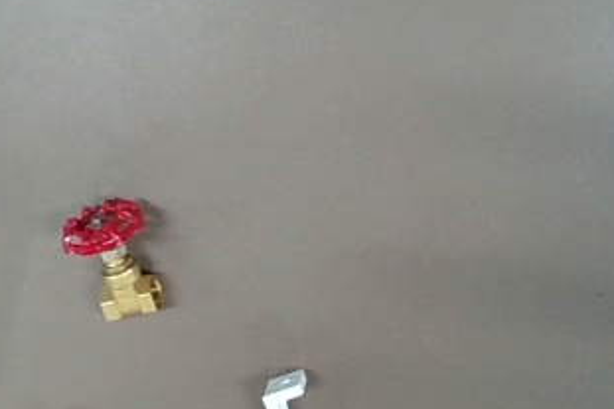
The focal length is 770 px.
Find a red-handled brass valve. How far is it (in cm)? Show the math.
Pixel: (99, 232)
Edges: (96, 207), (124, 316)
Size in pixels = sqrt((124 - 96)^2 + (316 - 207)^2) = 113 px
Physical size ≈ 7.1 cm
Distance from the camera = focal length * physical size / size in pixels = 770 * 7.1 / 113 = 48.4 cm
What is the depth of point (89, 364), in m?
0.51
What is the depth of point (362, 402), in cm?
50.1
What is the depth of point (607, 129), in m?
0.45
